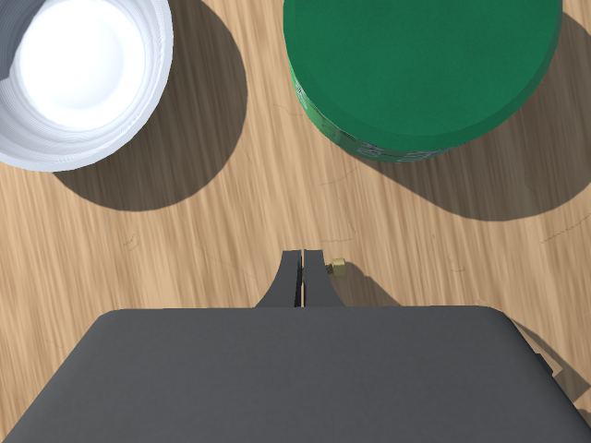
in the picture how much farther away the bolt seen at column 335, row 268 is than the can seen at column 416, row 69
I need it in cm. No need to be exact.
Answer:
3
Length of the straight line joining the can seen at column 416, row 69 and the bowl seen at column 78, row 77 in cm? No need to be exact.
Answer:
13
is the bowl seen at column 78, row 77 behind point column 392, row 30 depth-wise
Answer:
Yes.
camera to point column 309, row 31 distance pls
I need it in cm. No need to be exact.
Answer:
10
